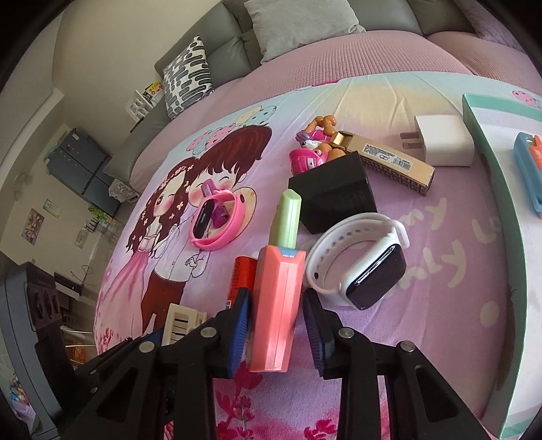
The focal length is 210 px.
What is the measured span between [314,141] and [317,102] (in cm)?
13.4

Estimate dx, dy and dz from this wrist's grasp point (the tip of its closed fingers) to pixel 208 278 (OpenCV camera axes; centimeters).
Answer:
(-6.1, -0.1, 5.1)

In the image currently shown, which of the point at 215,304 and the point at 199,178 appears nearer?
the point at 215,304

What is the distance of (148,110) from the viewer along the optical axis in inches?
51.96

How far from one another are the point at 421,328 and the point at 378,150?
0.115 meters

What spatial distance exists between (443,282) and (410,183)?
6.7 cm

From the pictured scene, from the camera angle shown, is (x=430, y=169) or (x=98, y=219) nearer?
(x=430, y=169)

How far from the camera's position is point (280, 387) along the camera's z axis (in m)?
0.104

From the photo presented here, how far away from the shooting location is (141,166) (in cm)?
88.6

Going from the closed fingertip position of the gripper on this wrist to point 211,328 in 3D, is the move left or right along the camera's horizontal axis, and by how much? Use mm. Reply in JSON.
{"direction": "left", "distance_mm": 28}

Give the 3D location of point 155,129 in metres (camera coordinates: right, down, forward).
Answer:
(-0.790, -0.730, 1.082)

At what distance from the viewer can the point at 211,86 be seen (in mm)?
801

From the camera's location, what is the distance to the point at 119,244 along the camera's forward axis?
37.4 cm

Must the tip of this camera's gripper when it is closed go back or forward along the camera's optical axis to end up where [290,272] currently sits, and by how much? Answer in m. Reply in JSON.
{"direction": "back", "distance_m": 0.031}

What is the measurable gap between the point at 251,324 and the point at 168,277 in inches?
6.22

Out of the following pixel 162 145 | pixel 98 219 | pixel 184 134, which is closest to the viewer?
pixel 184 134

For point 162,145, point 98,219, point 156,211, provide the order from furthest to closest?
point 98,219
point 162,145
point 156,211

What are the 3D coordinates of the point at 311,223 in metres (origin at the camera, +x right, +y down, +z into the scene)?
(0.024, -0.010, 0.134)

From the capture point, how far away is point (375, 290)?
9.5 centimetres

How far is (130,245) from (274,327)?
36.0cm

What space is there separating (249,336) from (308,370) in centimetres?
4.1

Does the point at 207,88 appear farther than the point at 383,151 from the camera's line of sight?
Yes

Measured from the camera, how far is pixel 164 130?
0.945 meters

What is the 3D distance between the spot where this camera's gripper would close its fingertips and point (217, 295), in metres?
0.061

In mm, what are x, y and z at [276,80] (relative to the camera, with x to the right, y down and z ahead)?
(4, -374, 388)

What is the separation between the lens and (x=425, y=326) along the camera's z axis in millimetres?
81

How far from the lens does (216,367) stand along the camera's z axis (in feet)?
0.208
